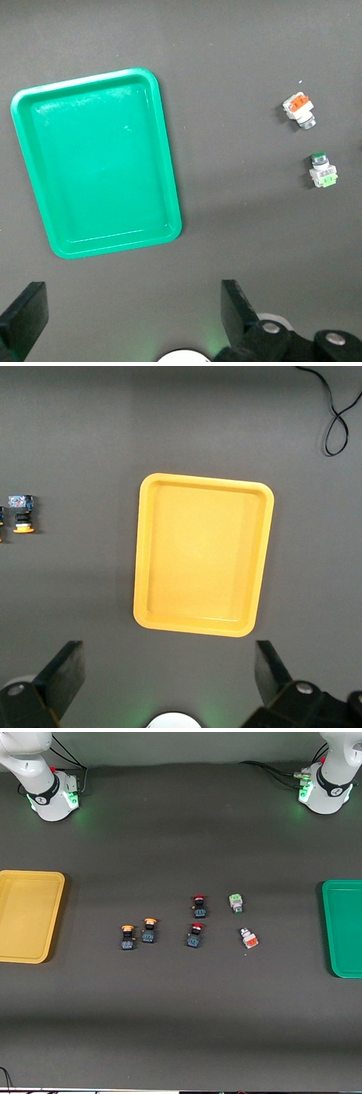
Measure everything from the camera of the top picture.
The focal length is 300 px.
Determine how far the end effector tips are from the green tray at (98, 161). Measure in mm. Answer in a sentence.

From the fingertips, the distance to the green tray at (98, 161) comes to 438 mm.

